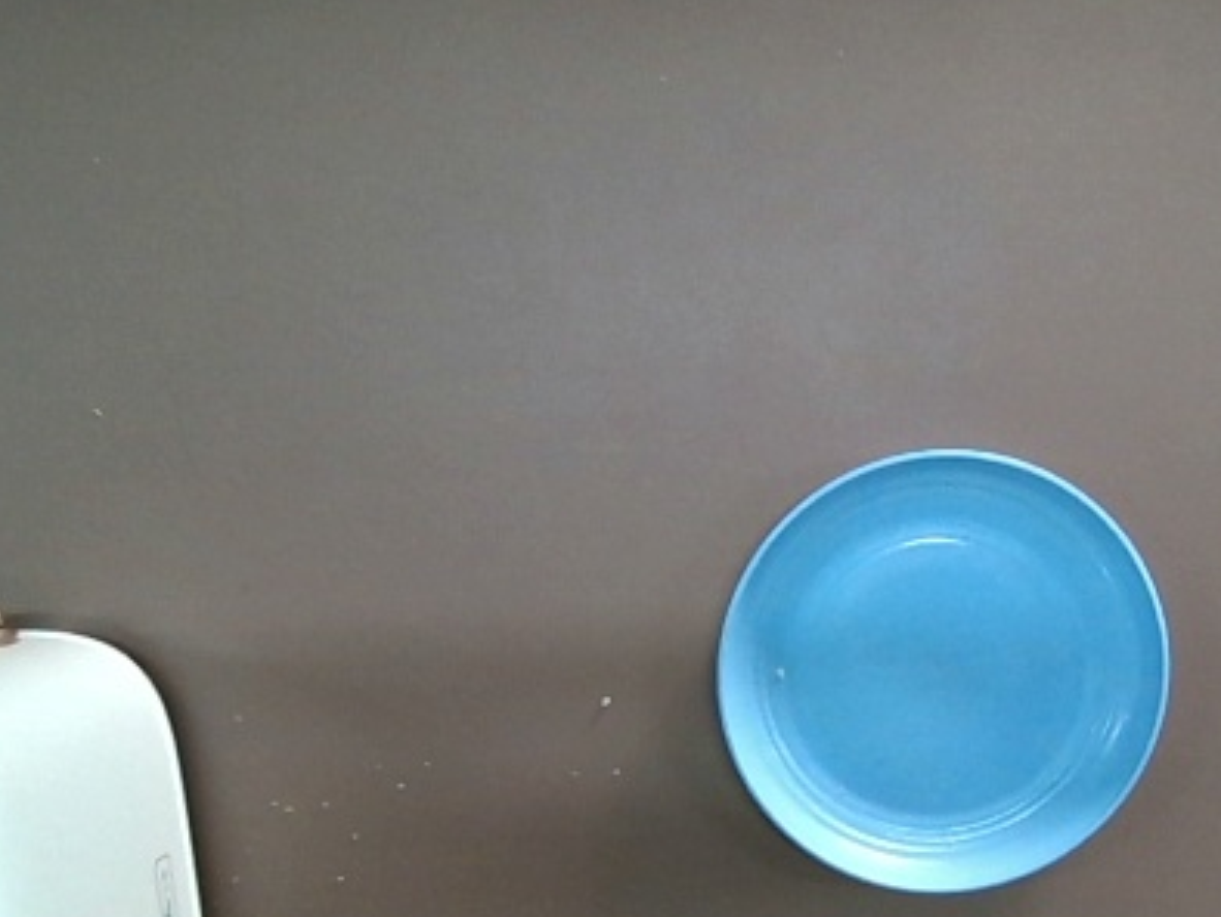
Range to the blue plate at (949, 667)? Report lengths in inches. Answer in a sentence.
The blue plate at (949, 667) is at a depth of 21.3 inches.
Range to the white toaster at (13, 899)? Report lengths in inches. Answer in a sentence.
The white toaster at (13, 899) is at a depth of 16.1 inches.
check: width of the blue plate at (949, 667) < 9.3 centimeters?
no
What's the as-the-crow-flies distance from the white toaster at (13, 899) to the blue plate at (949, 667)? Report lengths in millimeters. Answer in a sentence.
The blue plate at (949, 667) lies at a distance from the white toaster at (13, 899) of about 378 millimeters.
